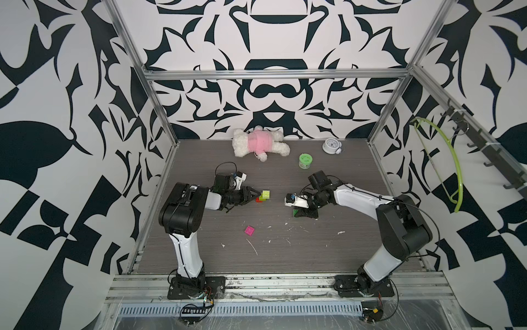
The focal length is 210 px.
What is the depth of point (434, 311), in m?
0.711
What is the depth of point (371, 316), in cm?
72.2
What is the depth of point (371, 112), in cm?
114.4
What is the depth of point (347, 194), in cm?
62.5
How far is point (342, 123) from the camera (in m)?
1.198
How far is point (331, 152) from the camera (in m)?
1.165
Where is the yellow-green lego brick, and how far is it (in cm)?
(265, 195), 93.8 cm
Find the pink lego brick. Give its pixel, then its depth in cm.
(249, 230), 87.1 cm
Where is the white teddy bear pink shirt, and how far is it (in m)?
(260, 142), 1.099 m
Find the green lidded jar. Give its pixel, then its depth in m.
(305, 159), 1.085 m
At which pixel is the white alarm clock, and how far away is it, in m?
(331, 145), 1.160 m
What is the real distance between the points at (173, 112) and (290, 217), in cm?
82.3
